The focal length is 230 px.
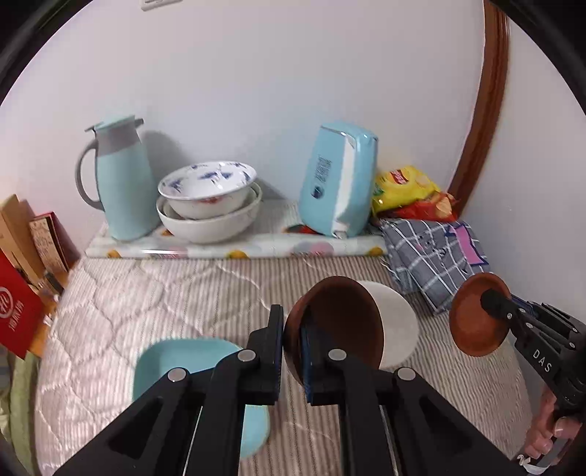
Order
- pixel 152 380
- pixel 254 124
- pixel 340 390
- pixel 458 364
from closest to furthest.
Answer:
pixel 340 390 < pixel 152 380 < pixel 458 364 < pixel 254 124

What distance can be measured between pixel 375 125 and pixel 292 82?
20.9 cm

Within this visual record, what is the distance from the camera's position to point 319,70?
0.335 m

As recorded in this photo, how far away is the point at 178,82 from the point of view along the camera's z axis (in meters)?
0.308

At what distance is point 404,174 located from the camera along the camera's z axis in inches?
17.80

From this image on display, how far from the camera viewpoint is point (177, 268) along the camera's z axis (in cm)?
34.7

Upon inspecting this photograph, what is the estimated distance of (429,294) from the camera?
30.4 centimetres

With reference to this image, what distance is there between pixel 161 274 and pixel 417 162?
0.646 meters

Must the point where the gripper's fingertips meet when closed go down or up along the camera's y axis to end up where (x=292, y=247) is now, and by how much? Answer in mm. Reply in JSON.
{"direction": "up", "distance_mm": 47}

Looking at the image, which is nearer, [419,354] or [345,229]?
[419,354]

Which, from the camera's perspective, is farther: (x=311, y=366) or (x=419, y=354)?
(x=419, y=354)

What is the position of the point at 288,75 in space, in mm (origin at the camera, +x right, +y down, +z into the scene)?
(-3, -352, 338)

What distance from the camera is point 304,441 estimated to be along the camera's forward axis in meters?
0.189

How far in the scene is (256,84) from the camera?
34.5 cm

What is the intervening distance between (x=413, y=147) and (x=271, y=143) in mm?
361

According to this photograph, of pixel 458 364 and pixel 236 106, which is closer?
pixel 458 364

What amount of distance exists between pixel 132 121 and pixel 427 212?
2.018 feet

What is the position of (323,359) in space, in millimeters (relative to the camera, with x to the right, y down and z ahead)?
(12, 38, 75)

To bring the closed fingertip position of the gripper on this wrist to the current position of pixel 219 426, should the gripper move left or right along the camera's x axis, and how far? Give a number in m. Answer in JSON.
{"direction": "left", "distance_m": 0.018}

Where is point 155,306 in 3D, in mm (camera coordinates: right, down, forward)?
(-203, 79, 293)

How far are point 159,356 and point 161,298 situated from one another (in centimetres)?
11.3

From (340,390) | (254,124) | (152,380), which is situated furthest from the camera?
(254,124)

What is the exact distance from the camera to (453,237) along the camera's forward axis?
372 mm

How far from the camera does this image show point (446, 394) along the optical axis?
223mm

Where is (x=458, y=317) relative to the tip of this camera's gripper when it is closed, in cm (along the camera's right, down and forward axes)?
(13.5, 1.5, 0.7)

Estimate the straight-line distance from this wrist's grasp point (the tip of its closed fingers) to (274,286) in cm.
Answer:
21.6

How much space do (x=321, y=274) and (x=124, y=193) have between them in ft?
1.263
